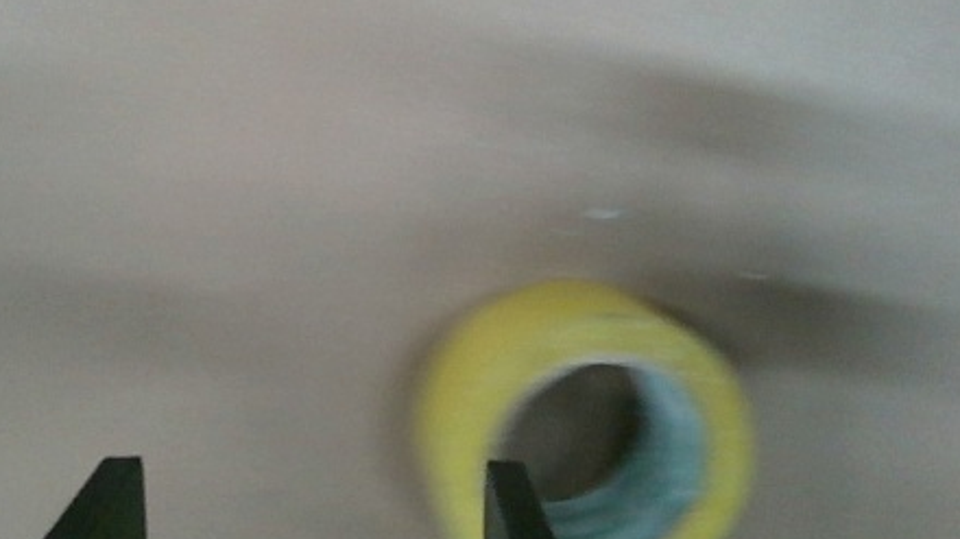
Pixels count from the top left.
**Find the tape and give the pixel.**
(585, 430)

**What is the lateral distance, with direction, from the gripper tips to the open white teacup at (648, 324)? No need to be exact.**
No open white teacup in view, so I can't say.

